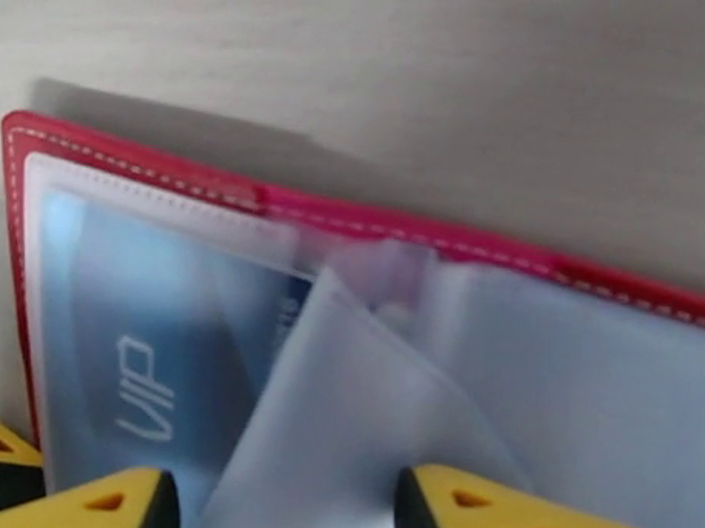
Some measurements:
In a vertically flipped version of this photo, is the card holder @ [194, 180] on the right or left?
Left

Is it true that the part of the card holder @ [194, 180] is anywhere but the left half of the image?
No

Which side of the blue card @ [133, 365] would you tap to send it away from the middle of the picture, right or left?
Right

